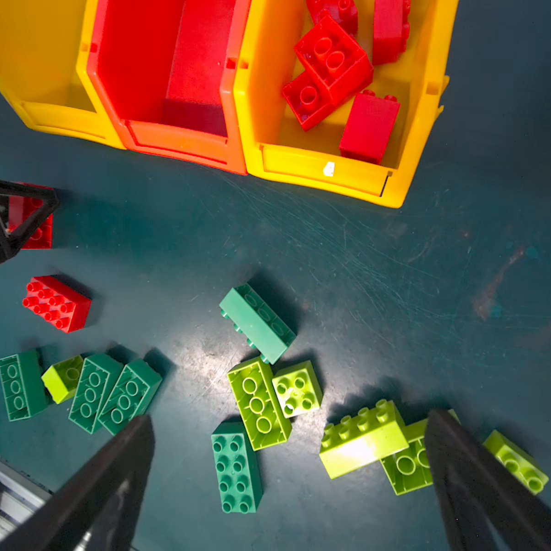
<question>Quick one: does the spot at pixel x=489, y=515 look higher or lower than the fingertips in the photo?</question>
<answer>lower</answer>
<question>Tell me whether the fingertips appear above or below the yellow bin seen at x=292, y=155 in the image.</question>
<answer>below</answer>
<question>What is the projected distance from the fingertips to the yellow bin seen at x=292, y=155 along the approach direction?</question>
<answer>0.169m</answer>
